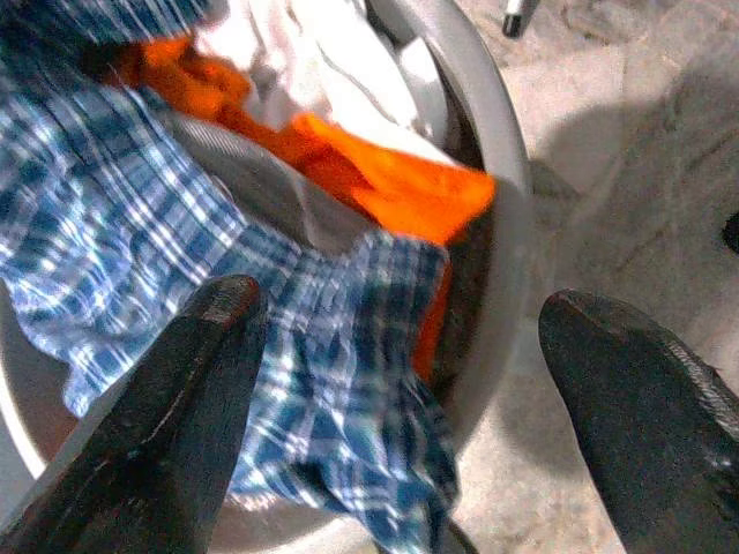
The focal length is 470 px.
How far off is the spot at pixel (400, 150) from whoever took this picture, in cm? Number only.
18.4

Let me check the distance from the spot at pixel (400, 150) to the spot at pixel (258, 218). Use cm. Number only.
6.2

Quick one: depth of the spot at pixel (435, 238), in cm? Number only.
16.5

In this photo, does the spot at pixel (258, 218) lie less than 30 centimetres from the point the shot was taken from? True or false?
True.

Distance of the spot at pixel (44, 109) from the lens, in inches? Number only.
6.5

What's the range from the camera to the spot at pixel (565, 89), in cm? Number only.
74.2

